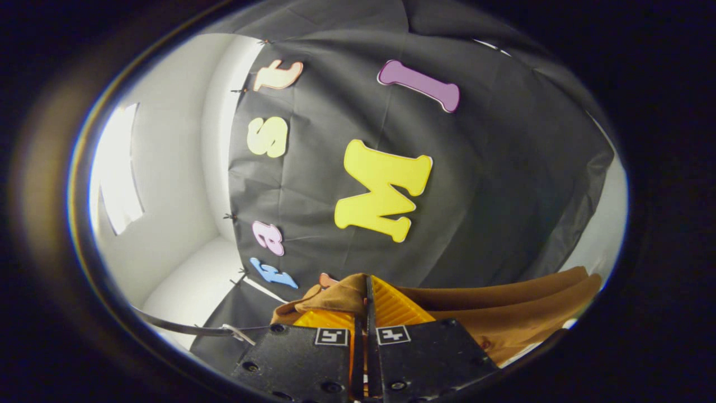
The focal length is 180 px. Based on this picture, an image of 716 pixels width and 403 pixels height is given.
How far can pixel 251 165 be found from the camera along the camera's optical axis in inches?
30.42

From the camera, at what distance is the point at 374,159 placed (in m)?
0.592

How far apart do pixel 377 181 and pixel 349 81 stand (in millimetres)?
442

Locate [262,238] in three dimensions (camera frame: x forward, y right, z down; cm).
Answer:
(88.4, -53.9, 20.7)

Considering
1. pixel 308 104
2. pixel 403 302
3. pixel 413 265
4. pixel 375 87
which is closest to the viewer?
pixel 403 302

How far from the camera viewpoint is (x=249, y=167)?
2.562 ft

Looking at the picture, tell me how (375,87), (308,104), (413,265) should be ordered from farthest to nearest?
(413,265) > (308,104) > (375,87)

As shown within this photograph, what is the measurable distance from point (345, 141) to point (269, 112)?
0.434 metres

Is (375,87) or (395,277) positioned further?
(395,277)

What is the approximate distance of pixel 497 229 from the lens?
0.579 m

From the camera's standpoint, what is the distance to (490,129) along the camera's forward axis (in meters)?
0.456

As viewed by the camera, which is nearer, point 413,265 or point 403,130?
point 403,130

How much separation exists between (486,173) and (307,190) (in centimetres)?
69.7

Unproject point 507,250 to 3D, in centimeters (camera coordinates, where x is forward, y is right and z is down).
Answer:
(59.8, 68.8, 23.4)

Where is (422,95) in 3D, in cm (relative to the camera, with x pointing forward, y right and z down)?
(47.0, 21.3, -42.2)

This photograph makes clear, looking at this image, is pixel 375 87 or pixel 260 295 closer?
pixel 375 87

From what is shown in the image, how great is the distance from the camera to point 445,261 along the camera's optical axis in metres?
0.669

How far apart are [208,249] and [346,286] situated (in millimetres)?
2387

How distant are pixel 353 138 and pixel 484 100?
1.734ft

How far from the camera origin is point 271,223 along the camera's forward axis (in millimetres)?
817

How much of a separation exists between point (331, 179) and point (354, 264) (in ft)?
1.390

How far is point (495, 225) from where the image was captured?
0.576m

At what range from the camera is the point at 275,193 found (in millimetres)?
759
